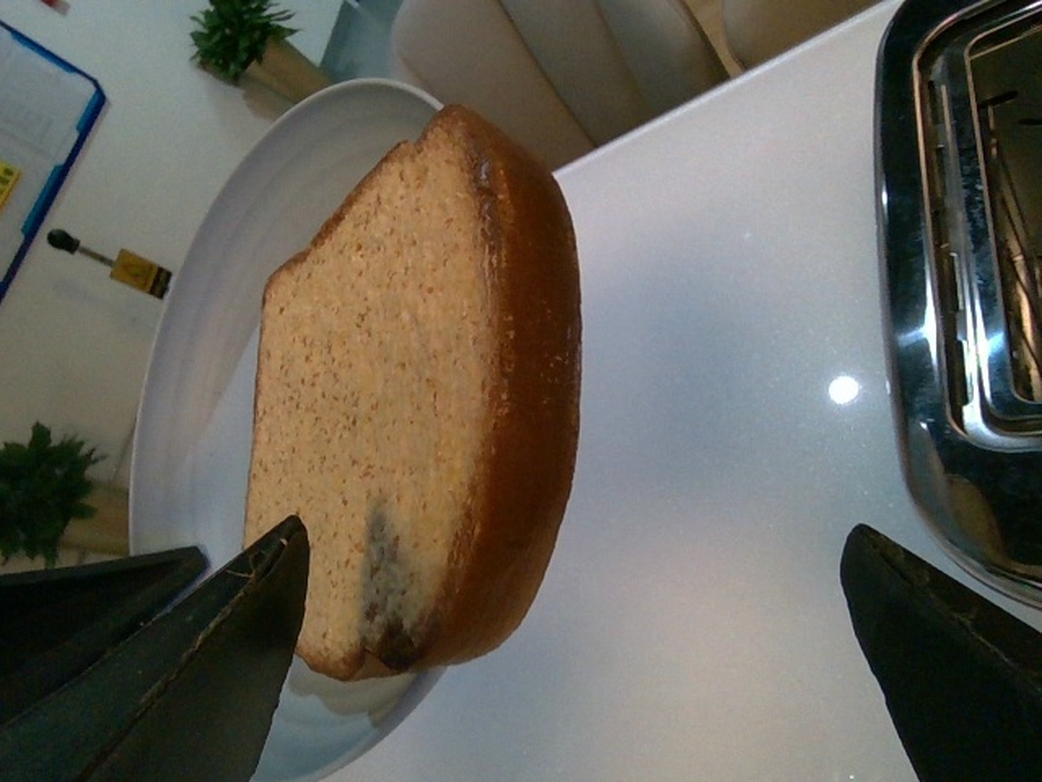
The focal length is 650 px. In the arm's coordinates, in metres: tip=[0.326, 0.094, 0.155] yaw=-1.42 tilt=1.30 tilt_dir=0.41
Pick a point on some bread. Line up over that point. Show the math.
Bread: pixel (417, 411)
Going straight down, the gripper lands at: (571, 544)
Gap right in the image: about -0.017 m
Gap up in the image: about 0.022 m
Image right, in the arm's axes = (cos(yaw), sin(yaw)) = (cos(-1.42), sin(-1.42)) = (0.150, -0.989)
Image up, in the arm's axes = (-sin(yaw), cos(yaw)) = (0.989, 0.150)
Move = gap right * image right + gap up * image up = -0.017 * (0.150, -0.989) + 0.022 * (0.989, 0.150) = (0.019, 0.020) m
New position = tip + move = (0.326, 0.094) + (0.019, 0.020) = (0.345, 0.114) m
Length of the move = sqrt(0.019^2 + 0.020^2) = 0.028 m
Lined up before the move (within 0.02 m)? 0.028 >= 0.02, so no
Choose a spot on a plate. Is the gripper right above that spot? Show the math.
Plate: pixel (295, 178)
Going straight down, the gripper lands at: (571, 544)
Gap right in the image: about -0.091 m
Gap up in the image: about 0.154 m
Image right, in the arm's axes = (cos(yaw), sin(yaw)) = (cos(-1.42), sin(-1.42)) = (0.150, -0.989)
Image up, in the arm's axes = (-sin(yaw), cos(yaw)) = (0.989, 0.150)
Move = gap right * image right + gap up * image up = -0.091 * (0.150, -0.989) + 0.154 * (0.989, 0.150) = (0.139, 0.113) m
New position = tip + move = (0.326, 0.094) + (0.139, 0.113) = (0.465, 0.207) m
Length of the move = sqrt(0.139^2 + 0.113^2) = 0.179 m
Lined up (within 0.02 m)? 0.179 >= 0.02, so no
